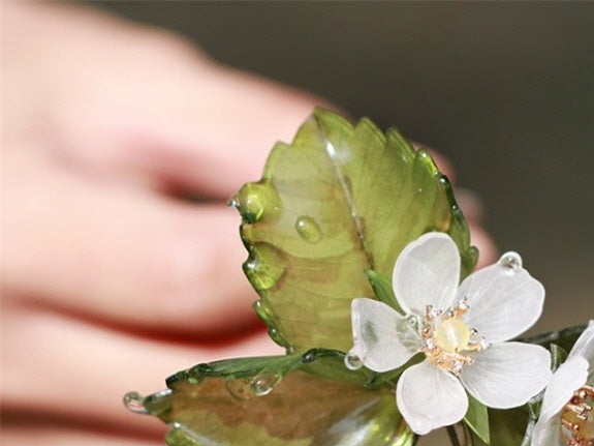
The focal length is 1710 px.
Width-wise, the white flower near (452, 334) comes in at 21 mm.
In camera coordinates, the white flower near (452, 334) has a depth of 181 mm.
